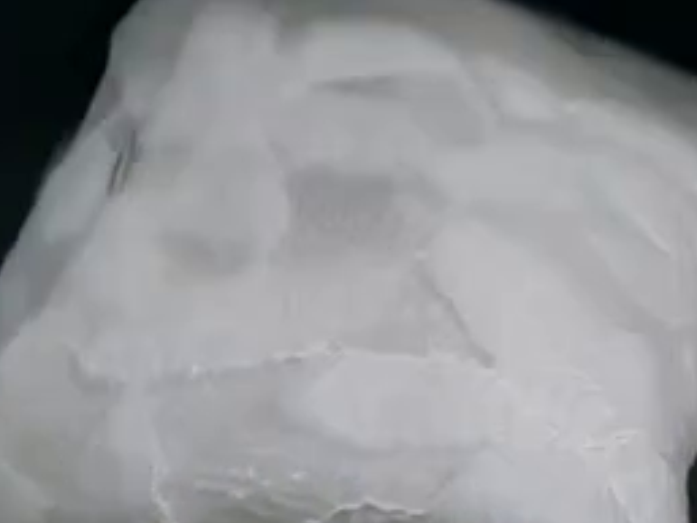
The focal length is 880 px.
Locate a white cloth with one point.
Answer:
[416, 359]

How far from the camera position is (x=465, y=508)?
71 mm

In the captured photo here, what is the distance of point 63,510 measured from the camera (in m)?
0.09

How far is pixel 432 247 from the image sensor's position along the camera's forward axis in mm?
95

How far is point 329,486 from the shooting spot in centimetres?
7.7

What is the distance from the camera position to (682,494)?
76mm

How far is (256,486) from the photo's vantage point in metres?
0.08

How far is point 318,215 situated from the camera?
10.1 cm

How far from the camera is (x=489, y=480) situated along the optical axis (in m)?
0.07
